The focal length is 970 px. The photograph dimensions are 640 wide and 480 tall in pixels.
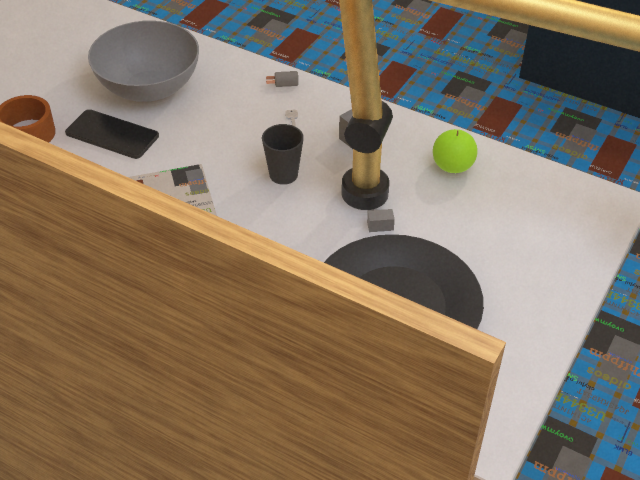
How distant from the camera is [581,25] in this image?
4.154ft

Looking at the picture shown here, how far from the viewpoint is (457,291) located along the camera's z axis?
4.653ft

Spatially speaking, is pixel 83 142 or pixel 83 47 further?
pixel 83 47

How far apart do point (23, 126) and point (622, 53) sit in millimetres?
1746

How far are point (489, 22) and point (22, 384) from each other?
238.9 cm

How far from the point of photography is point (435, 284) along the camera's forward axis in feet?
4.710

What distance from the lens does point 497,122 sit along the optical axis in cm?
278.7

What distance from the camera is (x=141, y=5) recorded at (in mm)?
3185

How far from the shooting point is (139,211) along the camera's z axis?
2.385ft

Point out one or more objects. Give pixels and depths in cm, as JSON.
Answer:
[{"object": "cup", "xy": [283, 152], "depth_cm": 152.4}, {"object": "bowl", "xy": [144, 59], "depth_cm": 179.5}]

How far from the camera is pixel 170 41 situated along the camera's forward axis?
178.7 cm

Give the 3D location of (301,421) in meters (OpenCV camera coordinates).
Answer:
(-0.015, 0.150, 0.805)

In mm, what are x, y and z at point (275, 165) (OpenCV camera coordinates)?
(-71, -119, 1552)

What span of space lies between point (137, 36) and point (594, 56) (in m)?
1.474

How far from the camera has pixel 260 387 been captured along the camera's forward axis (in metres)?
0.804

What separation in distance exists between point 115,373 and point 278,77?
3.027ft

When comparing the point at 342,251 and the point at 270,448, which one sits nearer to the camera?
the point at 270,448

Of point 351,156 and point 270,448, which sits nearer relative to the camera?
point 270,448
